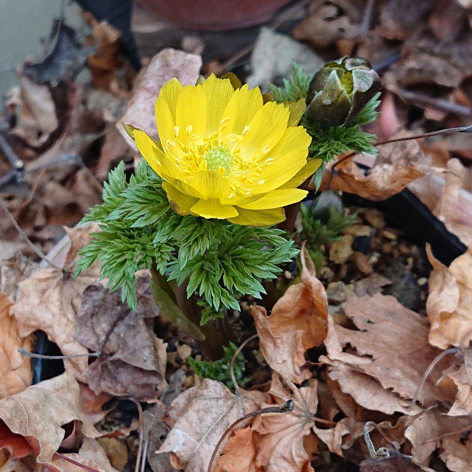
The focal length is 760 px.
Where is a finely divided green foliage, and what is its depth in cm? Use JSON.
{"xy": [179, 245], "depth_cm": 15.0}
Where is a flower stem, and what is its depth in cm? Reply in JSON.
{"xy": [190, 316], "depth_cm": 17.6}
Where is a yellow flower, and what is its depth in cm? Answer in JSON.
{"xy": [227, 152], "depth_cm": 15.8}
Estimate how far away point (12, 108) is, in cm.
27.8
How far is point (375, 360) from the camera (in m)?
0.185
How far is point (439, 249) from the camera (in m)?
0.211
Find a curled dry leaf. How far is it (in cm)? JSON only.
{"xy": [58, 301], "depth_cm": 19.5}
